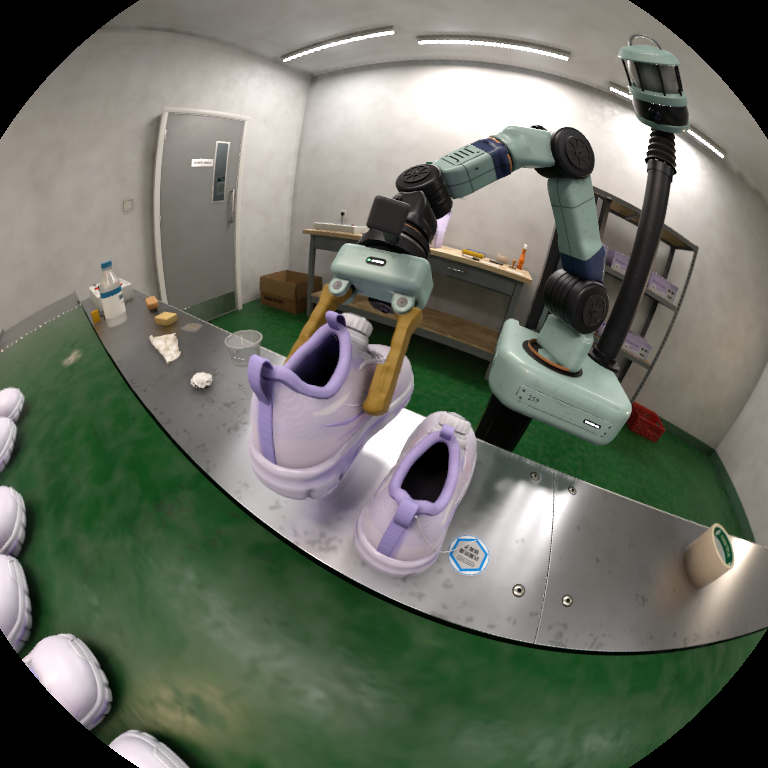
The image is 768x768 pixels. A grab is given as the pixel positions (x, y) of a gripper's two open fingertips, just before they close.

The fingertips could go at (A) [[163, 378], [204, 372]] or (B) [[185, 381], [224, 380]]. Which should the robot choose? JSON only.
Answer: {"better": "B", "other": "misses"}

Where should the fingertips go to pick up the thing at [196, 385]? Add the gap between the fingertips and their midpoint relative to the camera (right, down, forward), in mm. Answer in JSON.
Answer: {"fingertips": [[186, 390], [218, 379]], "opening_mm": 57, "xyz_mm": [-291, 1, 375]}

